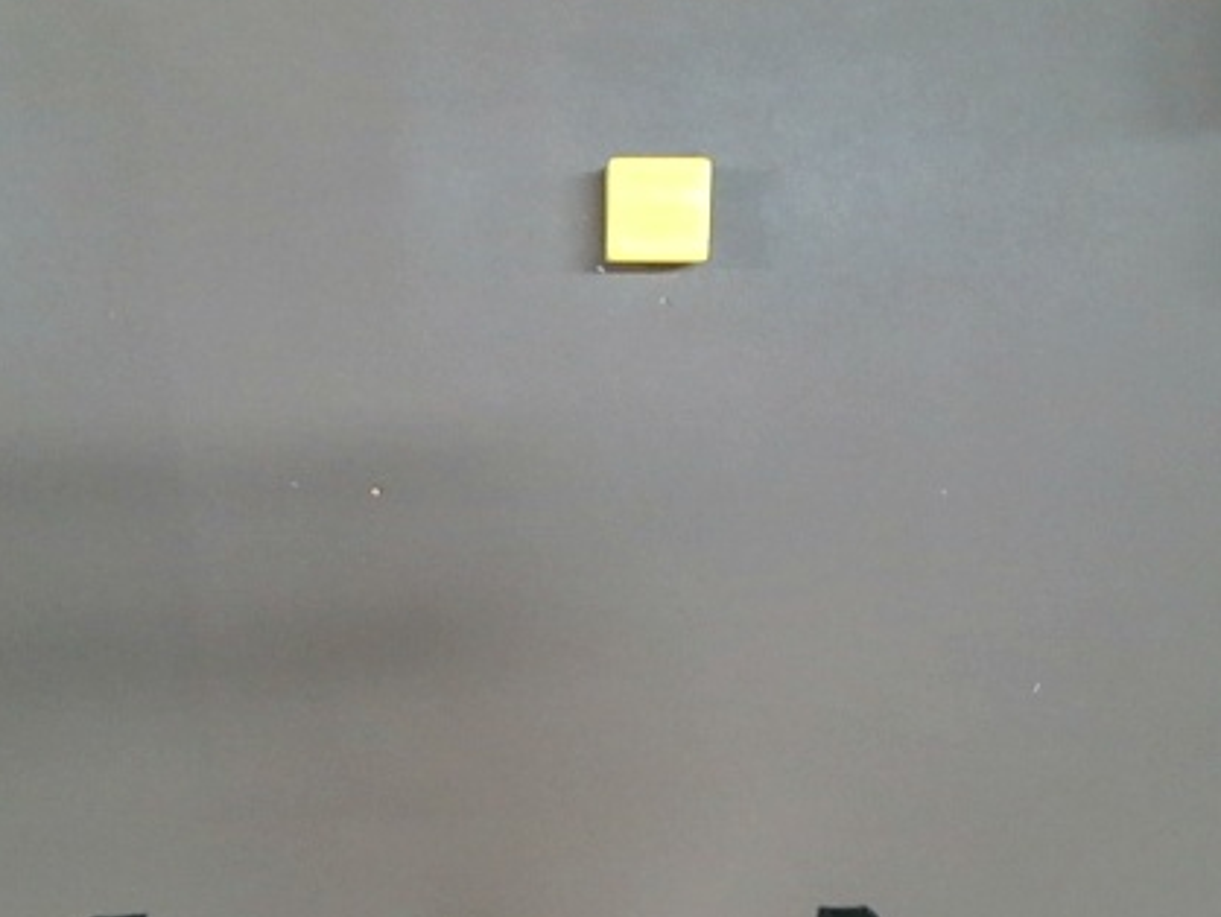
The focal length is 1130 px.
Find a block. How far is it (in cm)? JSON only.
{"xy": [658, 211], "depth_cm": 55.6}
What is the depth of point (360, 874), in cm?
67.7
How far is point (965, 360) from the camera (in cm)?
60.9
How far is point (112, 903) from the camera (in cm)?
68.5
